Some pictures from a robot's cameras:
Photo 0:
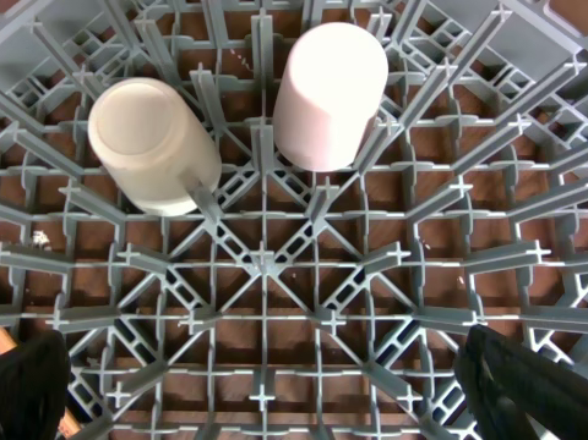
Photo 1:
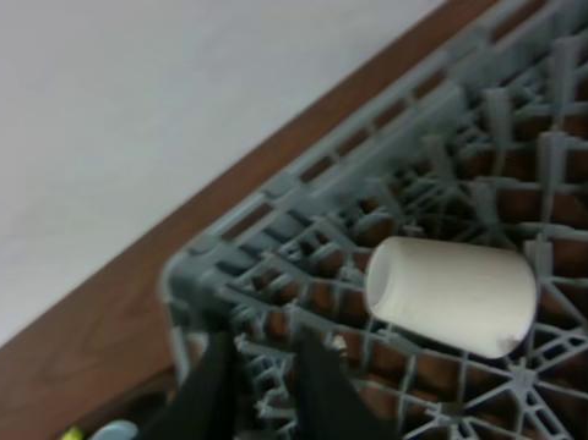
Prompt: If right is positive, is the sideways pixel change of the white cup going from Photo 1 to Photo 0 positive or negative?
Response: negative

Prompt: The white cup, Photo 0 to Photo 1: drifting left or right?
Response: right

